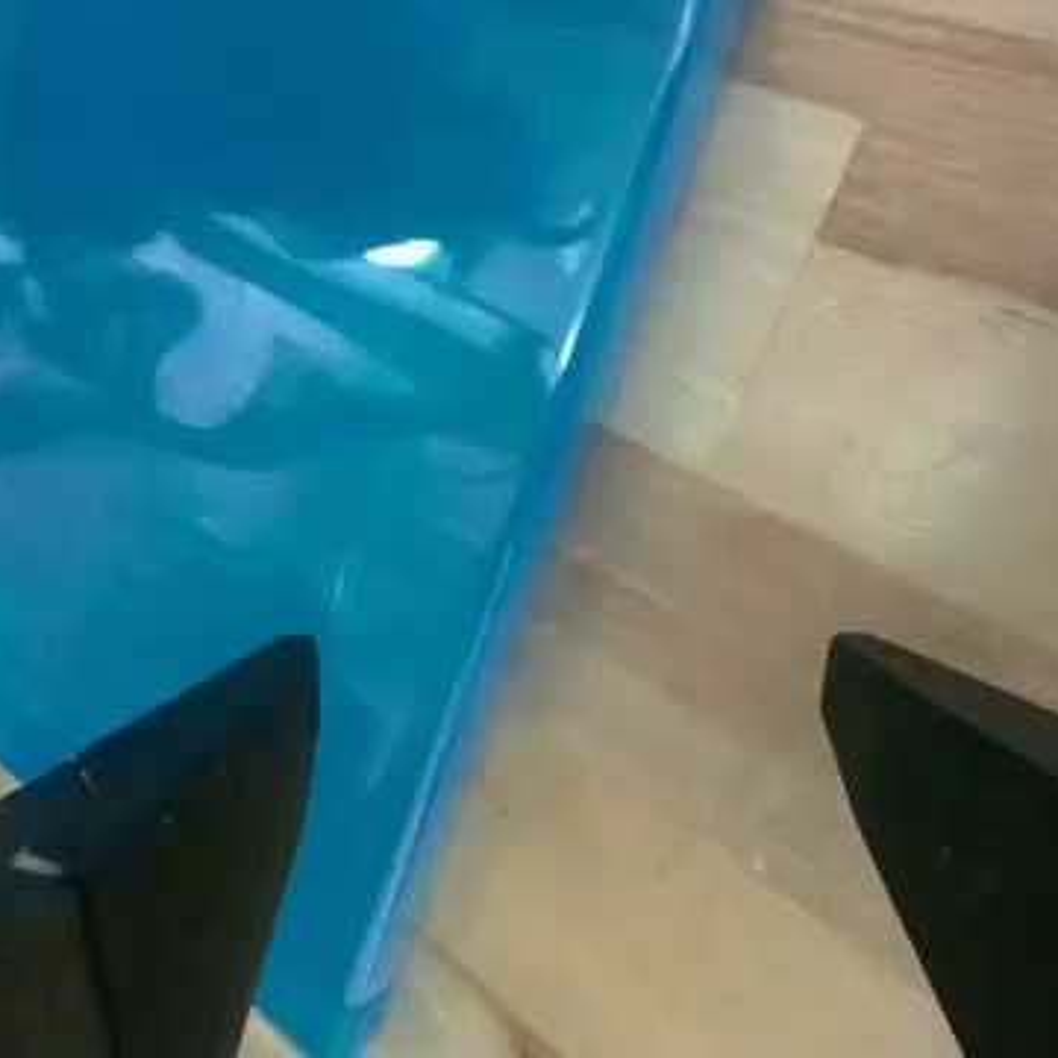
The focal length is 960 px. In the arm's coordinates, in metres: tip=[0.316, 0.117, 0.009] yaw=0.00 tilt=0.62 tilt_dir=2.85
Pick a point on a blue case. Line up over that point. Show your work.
Blue case: at (315, 204)
Where the gripper would land: (669, 640)
Offset right in the image ≈ -0.055 m
Offset up in the image ≈ 0.058 m
Image right, in the arm's axes = (cos(yaw), sin(yaw)) = (cos(0.00), sin(0.00)) = (1.000, 0.000)
Image up, in the arm's axes = (-sin(yaw), cos(yaw)) = (0.000, 1.000)
Move = offset right · image right + offset up · image up = -0.055 · (1.000, 0.000) + 0.058 · (0.000, 1.000) = (-0.055, 0.058) m
Target = tip + move = (0.316, 0.117) + (-0.055, 0.058) = (0.261, 0.175) m
Length of the move = √((-0.055)² + 0.058²) = 0.080 m
Lined up before the move (within 0.02 m)? 0.080 ≥ 0.02, so no
